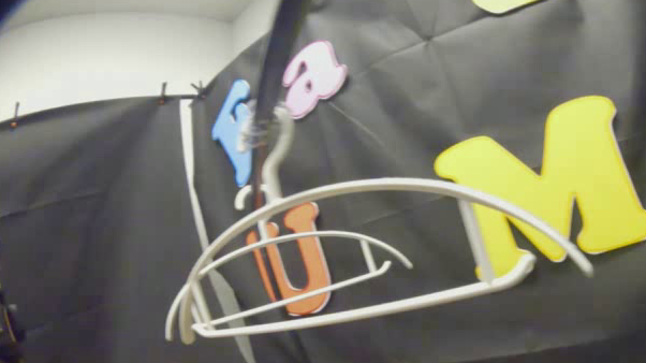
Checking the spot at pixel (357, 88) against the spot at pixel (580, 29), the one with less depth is the spot at pixel (580, 29).
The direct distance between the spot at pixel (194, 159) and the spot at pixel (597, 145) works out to 1264 millimetres.
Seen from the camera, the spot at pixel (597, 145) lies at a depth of 456 millimetres.
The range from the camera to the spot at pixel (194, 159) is 1280 millimetres.
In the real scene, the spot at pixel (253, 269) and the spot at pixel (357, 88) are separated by 660 millimetres, point to point.
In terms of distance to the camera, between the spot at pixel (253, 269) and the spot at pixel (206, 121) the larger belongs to the spot at pixel (206, 121).
